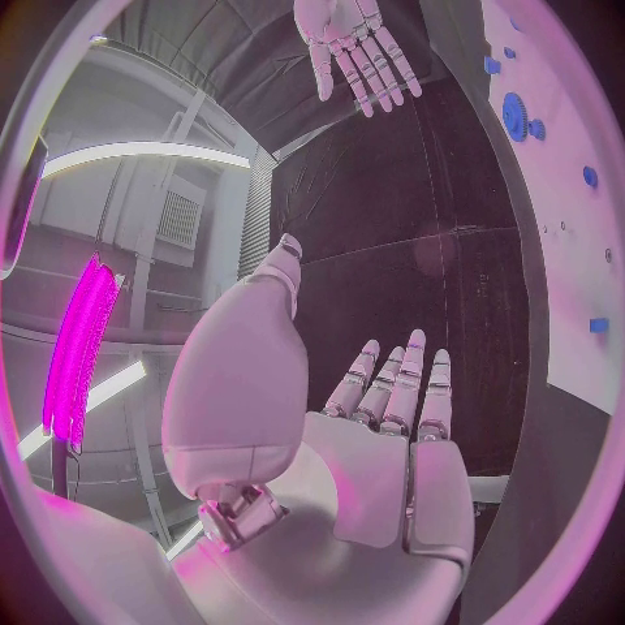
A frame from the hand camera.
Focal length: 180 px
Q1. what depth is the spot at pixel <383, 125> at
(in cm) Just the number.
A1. 68.8

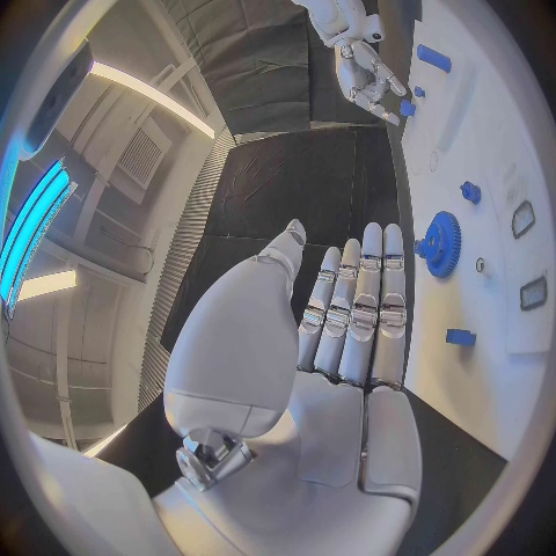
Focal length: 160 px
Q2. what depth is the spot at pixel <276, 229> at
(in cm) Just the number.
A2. 85.8

